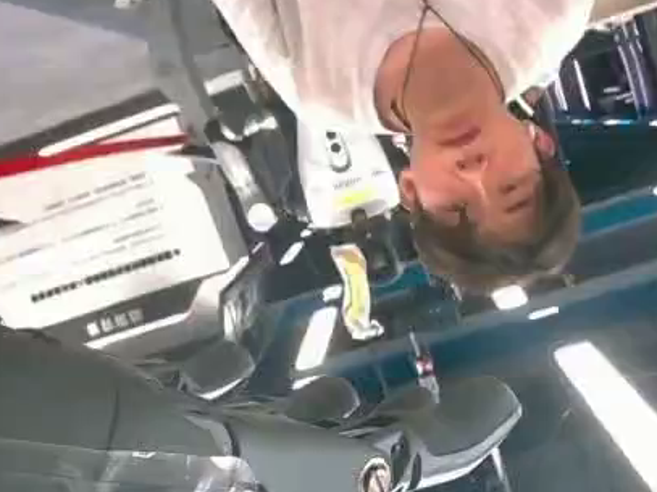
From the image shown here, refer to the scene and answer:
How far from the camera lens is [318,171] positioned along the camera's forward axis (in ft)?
6.986

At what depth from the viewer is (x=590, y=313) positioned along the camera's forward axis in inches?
164.79

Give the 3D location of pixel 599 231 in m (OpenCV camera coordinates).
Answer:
(1.911, -0.104, 4.873)

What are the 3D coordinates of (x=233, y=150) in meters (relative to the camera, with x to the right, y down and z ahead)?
(-0.294, -0.298, 2.174)

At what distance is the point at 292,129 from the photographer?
85.62 inches

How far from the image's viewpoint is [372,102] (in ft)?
3.211

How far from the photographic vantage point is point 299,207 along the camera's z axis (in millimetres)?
2195

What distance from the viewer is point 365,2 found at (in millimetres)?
947

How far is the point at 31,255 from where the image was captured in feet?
17.315

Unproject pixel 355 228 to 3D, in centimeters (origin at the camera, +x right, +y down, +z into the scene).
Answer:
(9.0, -5.8, 224.6)

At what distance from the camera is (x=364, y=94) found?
977 millimetres

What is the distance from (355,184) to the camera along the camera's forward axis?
7.046 ft
